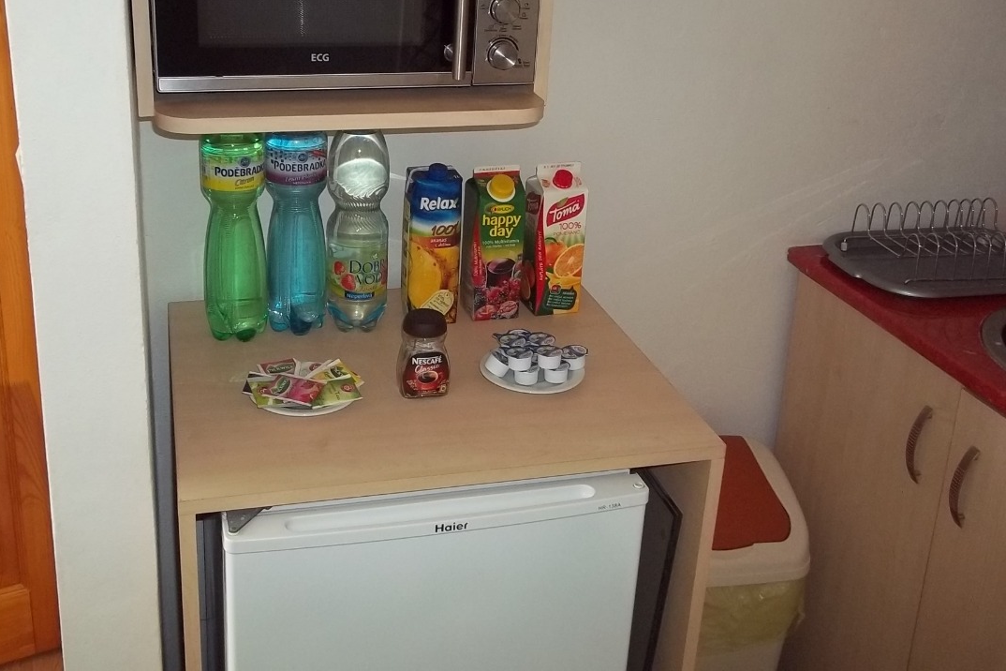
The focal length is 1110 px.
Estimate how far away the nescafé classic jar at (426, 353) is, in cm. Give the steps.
Endpoints: (424, 308), (423, 397)
True size ≈ 11.8 cm
Size in pixels = √((424 − 423)² + (397 − 308)²) = 89 px
Distance = focal length × true size ÷ size in pixels = 1110 × 11.8 ÷ 89 = 147.2 cm
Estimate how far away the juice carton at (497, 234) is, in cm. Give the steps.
Endpoints: (495, 167), (489, 320)
True size ≈ 23.2 cm
Size in pixels = √((495 − 489)² + (320 − 167)²) = 153 px
Distance = focal length × true size ÷ size in pixels = 1110 × 23.2 ÷ 153 = 168.3 cm
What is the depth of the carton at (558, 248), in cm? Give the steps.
Endpoints: (557, 164), (552, 314)
True size ≈ 23.1 cm
Size in pixels = √((557 − 552)² + (314 − 164)²) = 150 px
Distance = focal length × true size ÷ size in pixels = 1110 × 23.1 ÷ 150 = 170.9 cm
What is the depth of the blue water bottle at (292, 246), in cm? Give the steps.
Endpoints: (295, 133), (295, 334)
True size ≈ 28.6 cm
Size in pixels = 334 − 133 = 201 px
Distance = focal length × true size ÷ size in pixels = 1110 × 28.6 ÷ 201 = 157.9 cm
